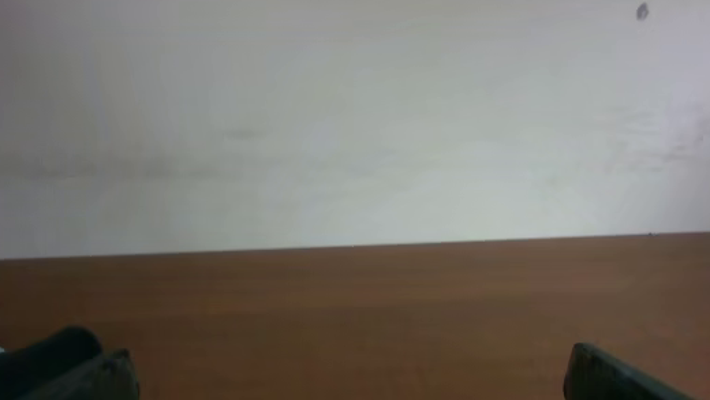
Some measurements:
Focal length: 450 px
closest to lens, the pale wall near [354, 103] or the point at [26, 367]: The point at [26, 367].
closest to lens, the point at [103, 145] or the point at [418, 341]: The point at [418, 341].
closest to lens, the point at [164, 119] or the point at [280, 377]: The point at [280, 377].
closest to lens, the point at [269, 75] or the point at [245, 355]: The point at [245, 355].
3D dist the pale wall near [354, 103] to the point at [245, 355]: 33 centimetres.
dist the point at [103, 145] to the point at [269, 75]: 23 centimetres.
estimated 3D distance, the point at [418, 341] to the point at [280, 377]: 14 centimetres.
